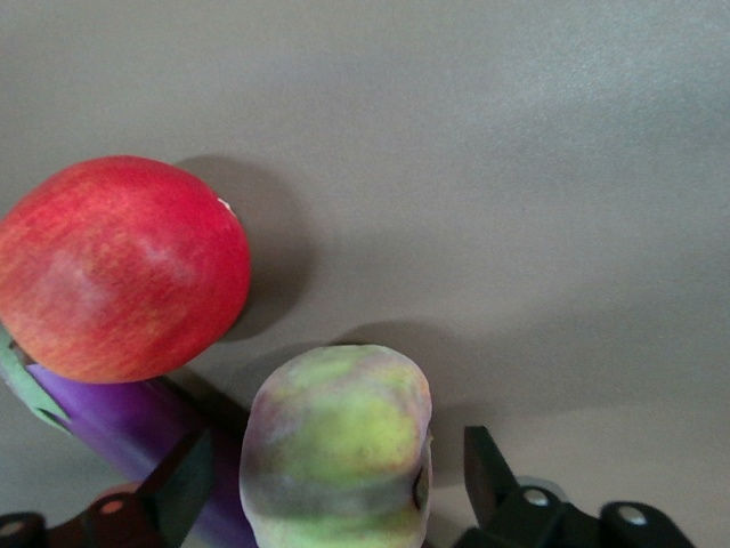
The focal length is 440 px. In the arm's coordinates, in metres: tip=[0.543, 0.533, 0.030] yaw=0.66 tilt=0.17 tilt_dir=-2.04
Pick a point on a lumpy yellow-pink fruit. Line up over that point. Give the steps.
Lumpy yellow-pink fruit: at (337, 451)
Spot straight below the gripper: (338, 436)
Offset right in the picture ≈ 0.008 m
Offset up in the picture ≈ 0.018 m, ignoring height (the point only appears below the landing spot because of the viewpoint)
Picture right, in the arm's axes = (cos(yaw), sin(yaw)) = (cos(0.66), sin(0.66)) = (0.790, 0.613)
Picture up, in the arm's axes = (-sin(yaw), cos(yaw)) = (-0.613, 0.790)
Move = offset right × picture right + offset up × picture up = 0.008 × (0.790, 0.613) + 0.018 × (-0.613, 0.790) = (-0.005, 0.019) m
Target = tip + move = (0.543, 0.533) + (-0.005, 0.019) = (0.538, 0.552) m
Distance to move = √((-0.005)² + 0.019²) = 0.01965 m
Lined up before the move (within 0.02 m)? 0.01965 < 0.02, so yes
